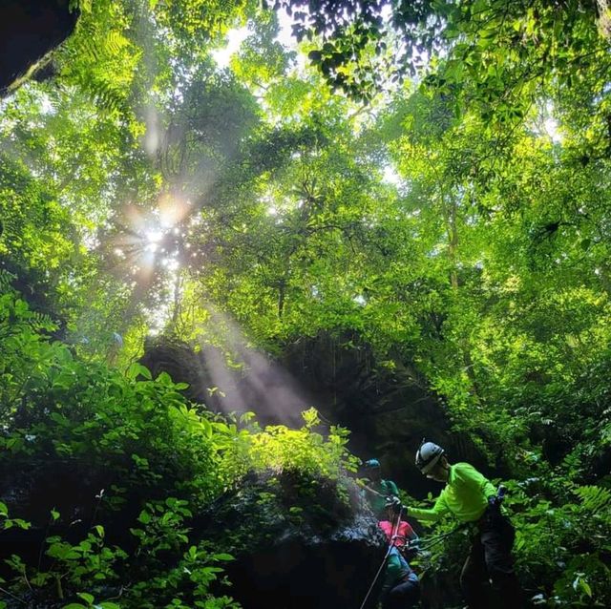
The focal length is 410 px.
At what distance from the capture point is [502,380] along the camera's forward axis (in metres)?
13.7

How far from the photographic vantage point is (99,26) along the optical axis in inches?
239

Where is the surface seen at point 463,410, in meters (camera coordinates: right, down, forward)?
(3.98, 2.68, 10.23)

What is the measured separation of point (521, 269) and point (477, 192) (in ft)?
25.5

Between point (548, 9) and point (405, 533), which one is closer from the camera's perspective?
point (548, 9)

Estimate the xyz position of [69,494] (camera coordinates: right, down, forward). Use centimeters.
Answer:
(-249, 201, 429)

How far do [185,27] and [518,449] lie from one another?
37.1 feet

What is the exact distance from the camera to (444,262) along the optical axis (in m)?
13.2

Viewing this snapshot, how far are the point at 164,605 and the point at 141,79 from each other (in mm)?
14229

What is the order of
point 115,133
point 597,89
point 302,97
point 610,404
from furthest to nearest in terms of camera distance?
point 302,97
point 115,133
point 610,404
point 597,89

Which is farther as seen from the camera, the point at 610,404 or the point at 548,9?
the point at 610,404

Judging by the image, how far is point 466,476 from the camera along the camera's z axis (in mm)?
5086

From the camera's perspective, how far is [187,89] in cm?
1359

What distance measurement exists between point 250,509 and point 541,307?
1193cm

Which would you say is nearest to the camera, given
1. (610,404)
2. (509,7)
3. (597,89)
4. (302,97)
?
(509,7)

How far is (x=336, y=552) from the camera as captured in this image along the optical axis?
502 centimetres

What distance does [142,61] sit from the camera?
42.7 ft

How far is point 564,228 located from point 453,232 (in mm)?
9249

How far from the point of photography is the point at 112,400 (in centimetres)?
452

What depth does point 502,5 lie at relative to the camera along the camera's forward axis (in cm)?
365

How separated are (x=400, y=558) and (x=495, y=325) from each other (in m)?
10.9

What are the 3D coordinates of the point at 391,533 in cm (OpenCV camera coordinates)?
(126, 333, 593)
